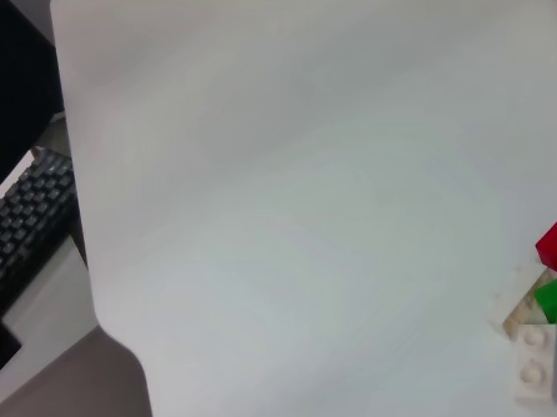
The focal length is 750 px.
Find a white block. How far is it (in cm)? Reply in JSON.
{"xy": [536, 342], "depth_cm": 30.6}
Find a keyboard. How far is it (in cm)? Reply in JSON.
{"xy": [30, 221], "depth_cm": 83.9}
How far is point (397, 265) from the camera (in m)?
0.364
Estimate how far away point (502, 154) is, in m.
0.371
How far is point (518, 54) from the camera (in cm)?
40.0
